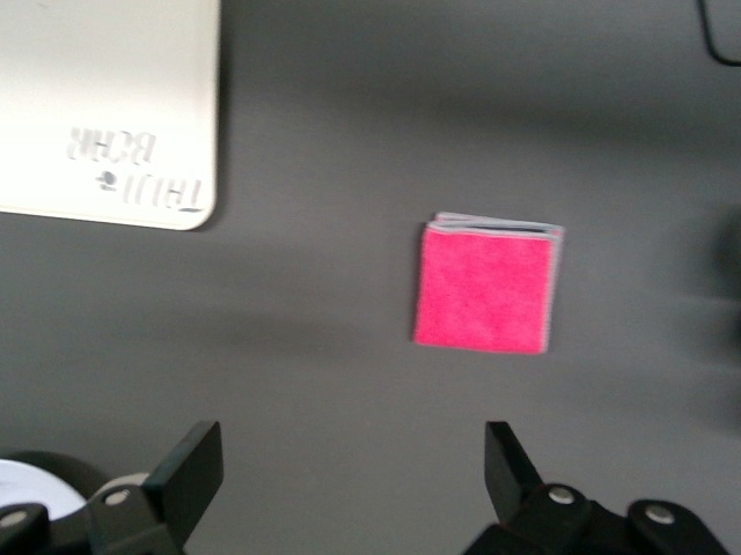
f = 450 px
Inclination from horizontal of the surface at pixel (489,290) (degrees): 0 degrees
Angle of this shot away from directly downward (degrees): 12 degrees
